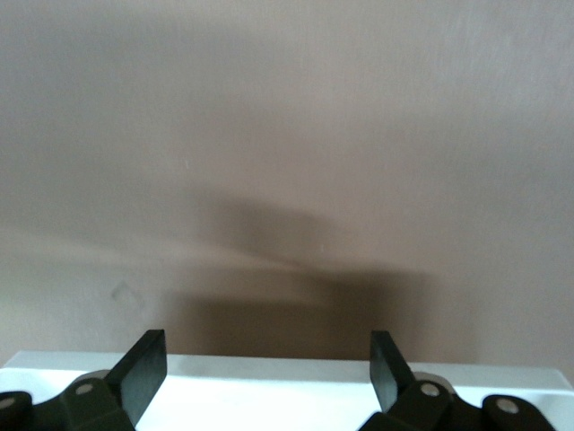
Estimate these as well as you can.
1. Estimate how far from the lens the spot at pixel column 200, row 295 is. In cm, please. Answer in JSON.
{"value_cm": 25.0}
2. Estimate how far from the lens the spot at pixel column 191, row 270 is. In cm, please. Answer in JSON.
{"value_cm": 24.1}
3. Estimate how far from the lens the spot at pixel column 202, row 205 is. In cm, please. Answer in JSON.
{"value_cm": 21.7}
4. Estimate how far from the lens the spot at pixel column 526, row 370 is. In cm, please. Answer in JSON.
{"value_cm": 16.6}
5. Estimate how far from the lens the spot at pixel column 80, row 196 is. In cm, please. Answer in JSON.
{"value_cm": 22.2}
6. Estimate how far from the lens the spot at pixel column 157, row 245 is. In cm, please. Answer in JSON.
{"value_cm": 23.4}
